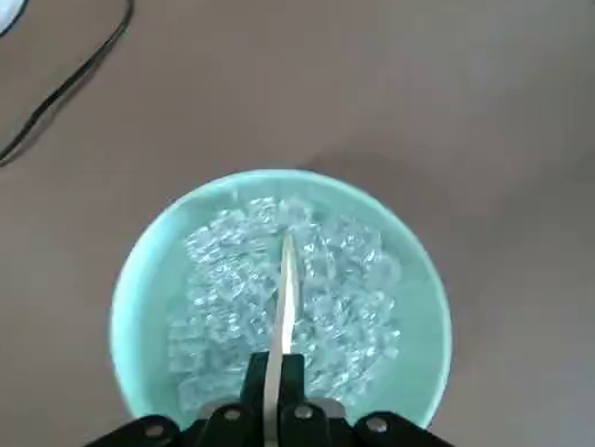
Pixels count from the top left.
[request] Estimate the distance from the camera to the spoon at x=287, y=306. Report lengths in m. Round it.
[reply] 0.18
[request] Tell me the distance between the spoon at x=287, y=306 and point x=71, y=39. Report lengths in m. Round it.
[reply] 0.30
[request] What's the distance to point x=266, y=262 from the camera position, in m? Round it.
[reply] 0.31
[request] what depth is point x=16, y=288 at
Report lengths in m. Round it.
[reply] 0.37
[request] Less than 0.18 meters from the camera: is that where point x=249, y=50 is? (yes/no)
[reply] No.
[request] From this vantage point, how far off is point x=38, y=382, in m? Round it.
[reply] 0.38
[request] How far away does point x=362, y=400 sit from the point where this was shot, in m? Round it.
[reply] 0.30
